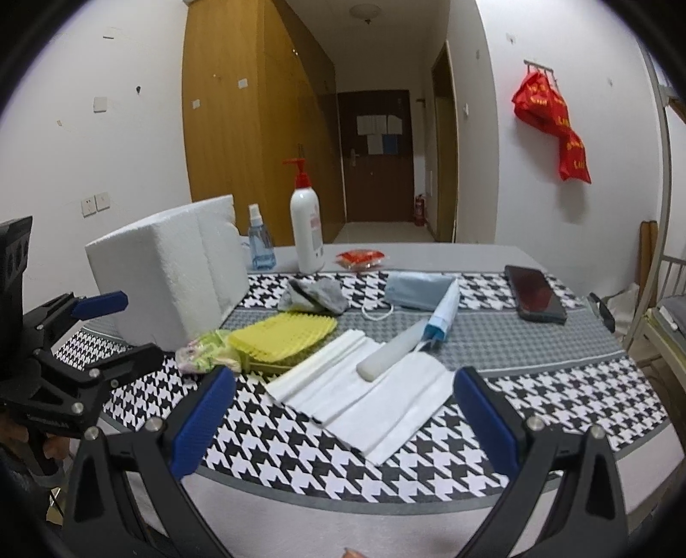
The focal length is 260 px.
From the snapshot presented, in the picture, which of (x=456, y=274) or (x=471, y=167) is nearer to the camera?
(x=456, y=274)

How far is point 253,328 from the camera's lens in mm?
267

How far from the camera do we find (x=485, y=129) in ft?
3.606

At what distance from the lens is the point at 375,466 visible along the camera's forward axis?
15.4 cm

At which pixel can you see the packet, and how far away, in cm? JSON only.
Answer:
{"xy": [206, 354], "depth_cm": 23.5}

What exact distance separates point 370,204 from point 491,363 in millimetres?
3818

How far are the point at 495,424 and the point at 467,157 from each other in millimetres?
1915

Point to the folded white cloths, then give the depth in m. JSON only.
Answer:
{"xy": [369, 399], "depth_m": 0.205}

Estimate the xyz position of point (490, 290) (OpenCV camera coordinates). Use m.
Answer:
(0.223, -0.002, 0.356)

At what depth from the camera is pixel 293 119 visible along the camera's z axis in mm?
1683

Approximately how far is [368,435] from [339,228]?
3.407 m

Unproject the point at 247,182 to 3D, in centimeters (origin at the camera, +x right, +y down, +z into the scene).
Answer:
(-57.0, -64.8, 139.0)

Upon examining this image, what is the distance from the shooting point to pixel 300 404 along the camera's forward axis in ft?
0.678

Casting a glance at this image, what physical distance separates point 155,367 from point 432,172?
3.255 m

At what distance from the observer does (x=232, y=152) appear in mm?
1306

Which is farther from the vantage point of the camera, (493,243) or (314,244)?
(493,243)

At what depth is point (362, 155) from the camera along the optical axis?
344.5 cm

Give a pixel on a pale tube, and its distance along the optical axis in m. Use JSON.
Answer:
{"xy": [397, 350], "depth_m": 0.249}

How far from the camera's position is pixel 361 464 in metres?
0.157

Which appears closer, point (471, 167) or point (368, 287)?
point (368, 287)
